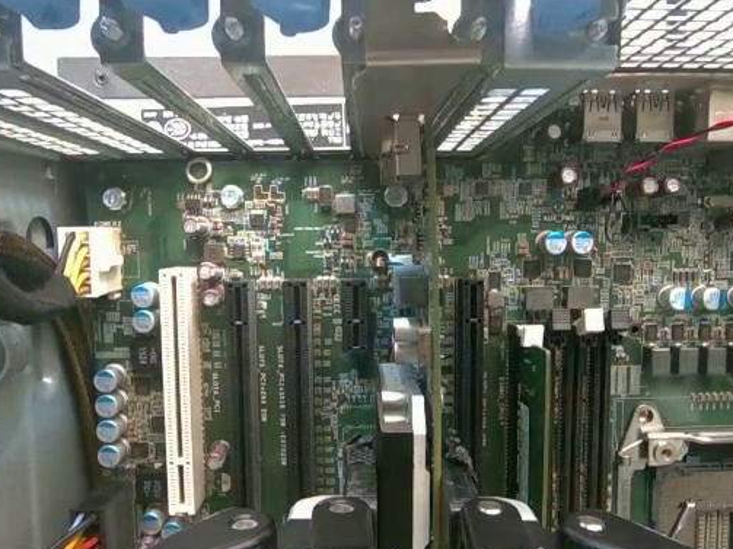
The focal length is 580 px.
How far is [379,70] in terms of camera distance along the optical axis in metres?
0.101

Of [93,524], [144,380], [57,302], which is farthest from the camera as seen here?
[144,380]

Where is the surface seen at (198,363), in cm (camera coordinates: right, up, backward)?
(-6.0, -3.2, -20.6)

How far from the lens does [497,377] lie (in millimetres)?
210

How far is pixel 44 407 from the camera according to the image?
189mm

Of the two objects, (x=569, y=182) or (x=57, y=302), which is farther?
(x=569, y=182)

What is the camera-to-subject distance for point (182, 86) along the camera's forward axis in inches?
4.58

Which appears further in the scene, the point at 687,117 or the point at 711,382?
the point at 711,382

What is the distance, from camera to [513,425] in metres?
0.209

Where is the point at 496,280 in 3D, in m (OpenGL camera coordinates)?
(0.047, -0.002, -0.209)

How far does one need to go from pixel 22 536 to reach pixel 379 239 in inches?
5.87

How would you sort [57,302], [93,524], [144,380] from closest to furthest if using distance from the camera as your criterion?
[57,302], [93,524], [144,380]

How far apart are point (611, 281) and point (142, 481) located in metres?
0.187

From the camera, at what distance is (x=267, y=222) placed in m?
0.208

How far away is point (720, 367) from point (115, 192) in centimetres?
22.7

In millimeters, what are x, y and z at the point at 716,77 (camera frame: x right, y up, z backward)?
(107, 60, -173)

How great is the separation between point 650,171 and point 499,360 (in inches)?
3.42

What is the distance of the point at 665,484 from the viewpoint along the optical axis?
211 mm

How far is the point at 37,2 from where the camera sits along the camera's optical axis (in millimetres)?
87

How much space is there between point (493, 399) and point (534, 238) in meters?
0.061

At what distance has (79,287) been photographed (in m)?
0.181

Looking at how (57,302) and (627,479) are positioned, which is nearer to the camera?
(57,302)

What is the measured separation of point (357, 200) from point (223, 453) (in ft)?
0.340
